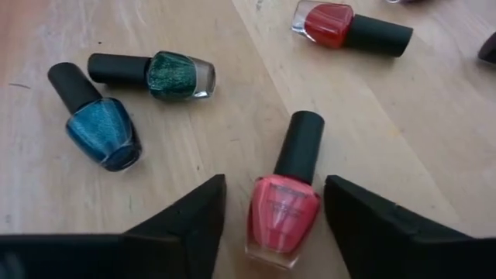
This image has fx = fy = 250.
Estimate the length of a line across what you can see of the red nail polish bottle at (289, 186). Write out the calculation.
Real size ≈ 5.8 cm
Opposite edges: (270, 263), (308, 112)
Size in the image = √((308 − 270)² + (263 − 112)²) = 156 px
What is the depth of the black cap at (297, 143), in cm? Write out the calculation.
Real size ≈ 1.3 cm
Opposite edges: (284, 140), (317, 150)
Size in the image = √((317 − 284)² + (150 − 140)²) = 34 px
Distance = focal length × real size / size in the image = 250 × 1.3 / 34 = 9.6 cm
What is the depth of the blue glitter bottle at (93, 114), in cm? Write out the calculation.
Real size ≈ 2.1 cm
Opposite edges: (71, 137), (109, 98)
Size in the image = √((109 − 71)² + (137 − 98)²) = 54 px
Distance = focal length × real size / size in the image = 250 × 2.1 / 54 = 9.7 cm
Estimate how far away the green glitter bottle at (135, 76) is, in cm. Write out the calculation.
Real size ≈ 5.7 cm
Opposite edges: (90, 76), (215, 76)
Size in the image = 215 − 90 = 125 px
Distance = focal length × real size / size in the image = 250 × 5.7 / 125 = 11.4 cm
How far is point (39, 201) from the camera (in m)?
0.096
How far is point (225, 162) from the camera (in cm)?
10.7
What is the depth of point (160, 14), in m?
0.139
